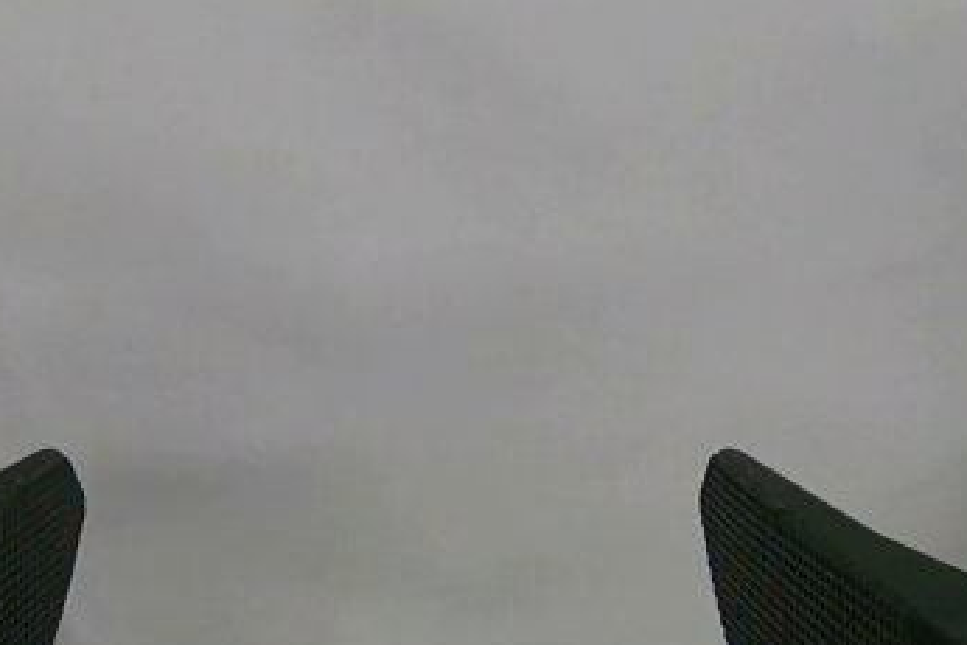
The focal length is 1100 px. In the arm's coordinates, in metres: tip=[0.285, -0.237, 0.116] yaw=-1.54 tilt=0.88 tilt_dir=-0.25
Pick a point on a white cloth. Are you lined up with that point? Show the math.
White cloth: pixel (402, 102)
Going straight down, the gripper lands at: (260, 410)
Gap right in the image: about 0.032 m
Gap up in the image: about 0.069 m
Image right, in the arm's axes = (cos(yaw), sin(yaw)) = (cos(-1.54), sin(-1.54)) = (0.031, -1.000)
Image up, in the arm's axes = (-sin(yaw), cos(yaw)) = (1.000, 0.031)
Move = gap right * image right + gap up * image up = 0.032 * (0.031, -1.000) + 0.069 * (1.000, 0.031) = (0.070, -0.030) m
Target = tip + move = (0.285, -0.237) + (0.070, -0.030) = (0.355, -0.267) m
Distance to move = sqrt(0.070^2 + (-0.030)^2) = 0.076 m
Lined up (within 0.02 m)? 0.076 >= 0.02, so no
